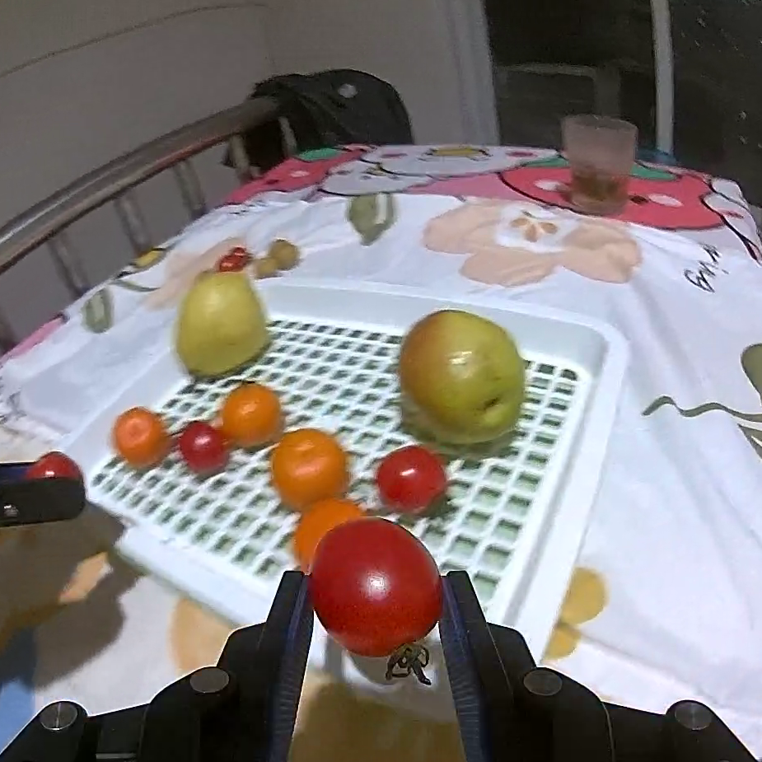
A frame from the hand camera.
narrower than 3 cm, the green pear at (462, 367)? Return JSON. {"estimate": false}
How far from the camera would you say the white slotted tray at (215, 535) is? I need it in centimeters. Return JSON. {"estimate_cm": 25.1}
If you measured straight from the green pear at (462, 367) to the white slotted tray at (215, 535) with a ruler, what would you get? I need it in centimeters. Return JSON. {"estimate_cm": 14.9}
